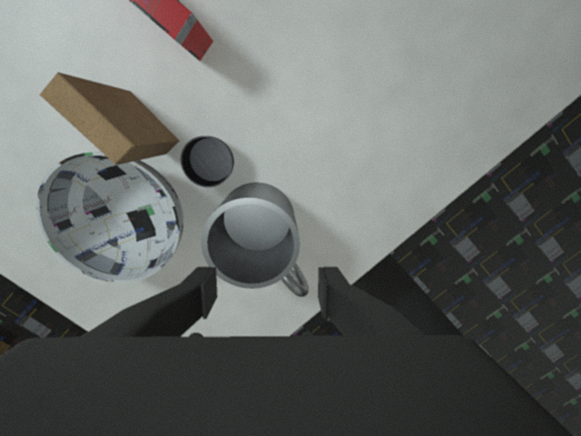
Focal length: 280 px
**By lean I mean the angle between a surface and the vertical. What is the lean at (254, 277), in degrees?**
0

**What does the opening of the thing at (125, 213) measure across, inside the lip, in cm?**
10.6

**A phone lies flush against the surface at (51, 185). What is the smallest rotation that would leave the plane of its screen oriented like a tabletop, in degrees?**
85

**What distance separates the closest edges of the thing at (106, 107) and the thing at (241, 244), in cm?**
6.4

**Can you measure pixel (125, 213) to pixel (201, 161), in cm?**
9.3

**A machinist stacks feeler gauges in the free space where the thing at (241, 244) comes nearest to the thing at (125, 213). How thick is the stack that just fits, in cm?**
2.2

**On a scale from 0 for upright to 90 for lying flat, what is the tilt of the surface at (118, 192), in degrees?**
89

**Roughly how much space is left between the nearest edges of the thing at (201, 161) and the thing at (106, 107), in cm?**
1.1

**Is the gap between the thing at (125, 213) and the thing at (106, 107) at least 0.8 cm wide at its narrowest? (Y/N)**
N

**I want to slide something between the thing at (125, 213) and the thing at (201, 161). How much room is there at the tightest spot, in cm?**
1.4

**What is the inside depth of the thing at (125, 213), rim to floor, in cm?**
4.6

